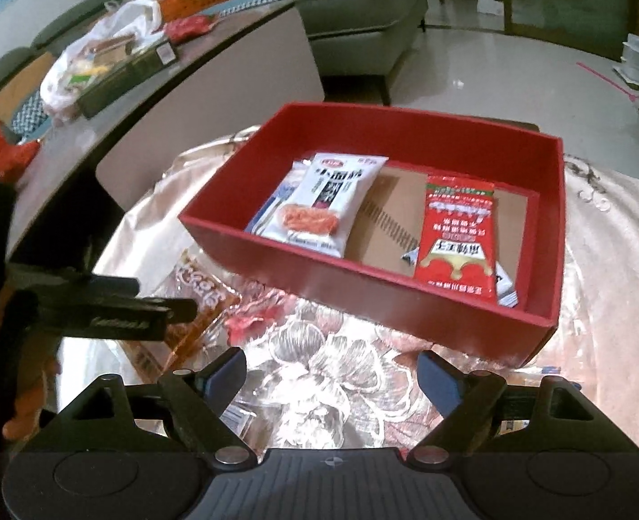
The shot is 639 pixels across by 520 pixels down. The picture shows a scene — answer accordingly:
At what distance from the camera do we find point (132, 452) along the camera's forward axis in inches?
1.95

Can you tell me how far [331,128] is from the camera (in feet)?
1.120

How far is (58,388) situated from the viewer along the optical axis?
0.894 feet

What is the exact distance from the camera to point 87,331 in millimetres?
145

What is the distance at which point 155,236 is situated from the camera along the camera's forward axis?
370mm

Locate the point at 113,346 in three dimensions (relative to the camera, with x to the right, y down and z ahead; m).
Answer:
(-0.216, 0.087, 0.294)

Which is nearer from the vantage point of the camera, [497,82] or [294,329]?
[294,329]

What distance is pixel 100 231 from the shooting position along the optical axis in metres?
0.383

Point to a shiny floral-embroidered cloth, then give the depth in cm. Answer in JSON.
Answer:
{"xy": [334, 370], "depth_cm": 22.8}

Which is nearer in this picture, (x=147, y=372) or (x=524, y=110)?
(x=147, y=372)

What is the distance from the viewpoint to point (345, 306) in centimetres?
23.9

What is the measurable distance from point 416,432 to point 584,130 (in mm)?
980

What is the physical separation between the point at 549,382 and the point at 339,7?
0.873 m

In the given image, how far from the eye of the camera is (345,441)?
0.197 m

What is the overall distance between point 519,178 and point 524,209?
32 mm

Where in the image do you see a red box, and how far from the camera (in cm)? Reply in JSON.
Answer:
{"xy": [424, 306], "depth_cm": 18.5}

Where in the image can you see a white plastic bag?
(109, 27)

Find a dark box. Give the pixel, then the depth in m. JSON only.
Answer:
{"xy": [127, 78], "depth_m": 0.416}

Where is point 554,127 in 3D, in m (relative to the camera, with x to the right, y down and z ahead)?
(0.650, -0.384, 0.717)

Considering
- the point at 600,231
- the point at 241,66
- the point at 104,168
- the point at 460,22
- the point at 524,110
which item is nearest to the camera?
the point at 600,231

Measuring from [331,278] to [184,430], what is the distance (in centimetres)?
15.5
